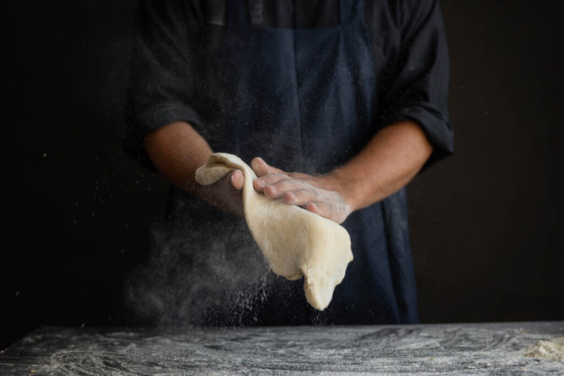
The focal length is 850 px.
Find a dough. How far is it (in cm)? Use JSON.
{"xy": [288, 235], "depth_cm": 131.5}
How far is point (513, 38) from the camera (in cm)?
176.4
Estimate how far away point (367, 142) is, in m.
1.690
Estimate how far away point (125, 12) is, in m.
1.726
